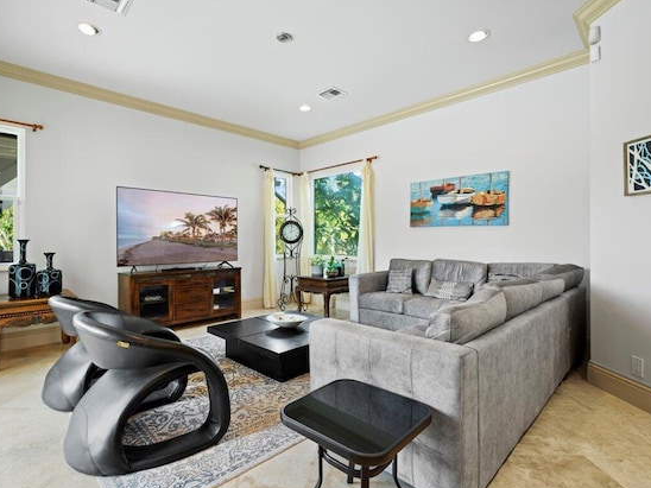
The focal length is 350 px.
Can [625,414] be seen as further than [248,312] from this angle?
No

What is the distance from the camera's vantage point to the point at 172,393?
2389mm

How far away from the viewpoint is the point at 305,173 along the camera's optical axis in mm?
6126

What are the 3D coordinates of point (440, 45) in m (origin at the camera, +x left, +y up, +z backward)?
(-1.04, 1.82, -3.24)

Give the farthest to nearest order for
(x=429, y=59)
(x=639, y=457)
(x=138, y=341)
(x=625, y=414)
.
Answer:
(x=429, y=59)
(x=625, y=414)
(x=639, y=457)
(x=138, y=341)

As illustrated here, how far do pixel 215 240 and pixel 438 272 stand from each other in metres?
3.13

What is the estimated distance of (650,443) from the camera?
205 centimetres

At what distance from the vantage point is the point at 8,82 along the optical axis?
3.39 m

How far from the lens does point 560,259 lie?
369 centimetres

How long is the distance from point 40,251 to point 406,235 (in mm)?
4404

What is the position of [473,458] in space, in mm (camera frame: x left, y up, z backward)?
(-597, -875, -1456)

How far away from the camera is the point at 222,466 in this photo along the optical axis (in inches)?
68.5

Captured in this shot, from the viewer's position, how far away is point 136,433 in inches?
78.7

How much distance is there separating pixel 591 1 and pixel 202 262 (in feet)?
16.0

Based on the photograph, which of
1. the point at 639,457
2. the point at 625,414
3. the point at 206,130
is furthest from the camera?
the point at 206,130

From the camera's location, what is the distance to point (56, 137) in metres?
3.68

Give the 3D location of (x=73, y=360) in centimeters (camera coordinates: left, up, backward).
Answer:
(180, -83, -237)

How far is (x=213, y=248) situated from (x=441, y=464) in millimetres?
4272

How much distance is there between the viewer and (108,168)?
407 centimetres

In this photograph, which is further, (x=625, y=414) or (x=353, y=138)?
(x=353, y=138)

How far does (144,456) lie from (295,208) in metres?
4.88

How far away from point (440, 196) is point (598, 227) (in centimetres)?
197
